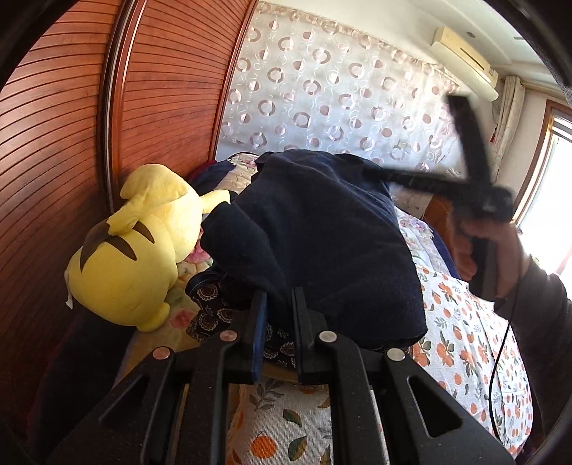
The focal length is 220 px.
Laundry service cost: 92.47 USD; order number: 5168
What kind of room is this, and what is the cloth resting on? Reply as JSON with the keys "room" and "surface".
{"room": "bedroom", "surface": "bed with printed bedding"}
how much further back is the circle-patterned curtain located at [340, 97] compared to the dark patterned folded cloth located at [215, 315]
(Unit: inches)
56.0
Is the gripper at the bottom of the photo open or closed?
The gripper is open, with a gap between its two fingers.
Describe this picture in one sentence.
A dark gripper reaches toward a pile of dark cloth on a bed, with a yellow plush toy lying to the left and a person's hand holding a black device on the right.
I want the one farther from the camera, the yellow plush toy located at [139, 250] or the folded dark blue garment located at [322, 243].
yellow plush toy
From this vantage point, how far off is the spot at [396, 354], in inches?
2.4
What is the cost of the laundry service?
The laundry service costs 92.47 USD.
Of the two, the spot at [339, 89] and the point located at [107, 125], which is closest to the camera?
point located at [107, 125]
